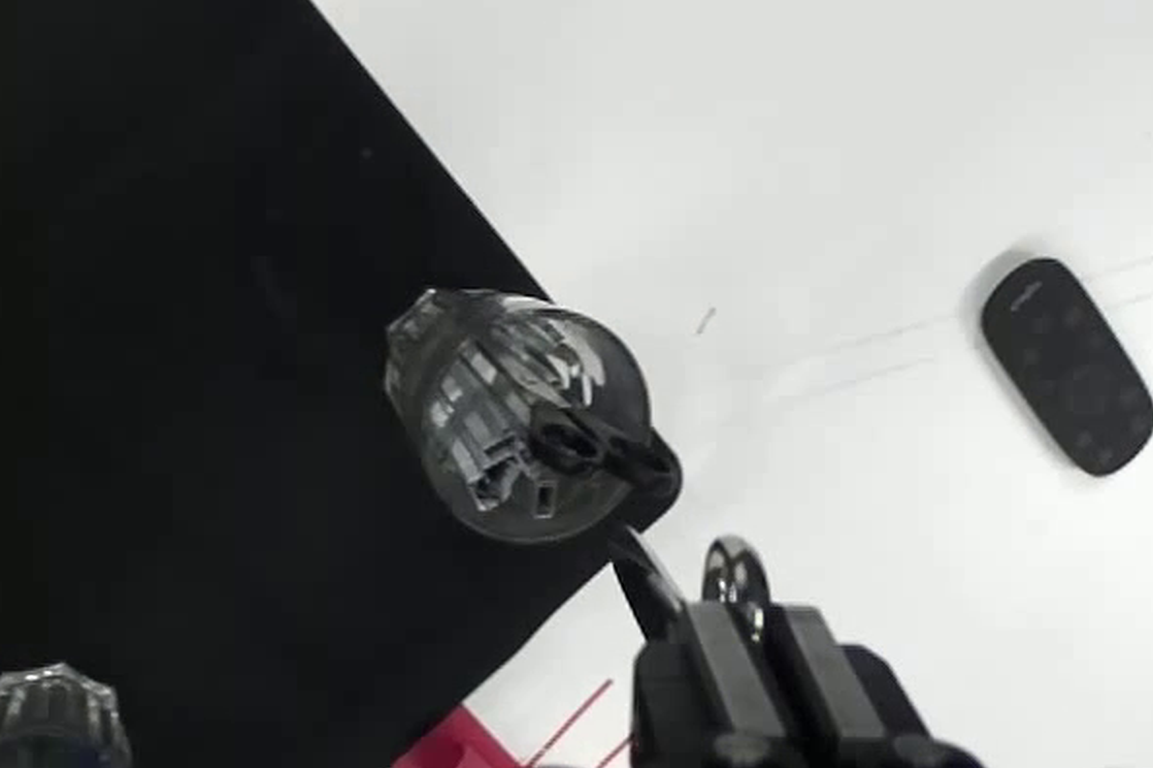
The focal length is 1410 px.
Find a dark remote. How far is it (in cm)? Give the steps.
Pixel: (1062, 357)
Edge pixels: (1025, 396), (1114, 337)
Span in the image = √((1114 − 1025)² + (396 − 337)²) = 107 px
Real span ≈ 4.9 cm
Distance from the camera = focal length × real span ÷ span in the image = 1410 × 4.9 ÷ 107 = 64.6 cm
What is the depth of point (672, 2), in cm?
54.6
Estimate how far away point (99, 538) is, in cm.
54.9
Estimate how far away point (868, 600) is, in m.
0.66
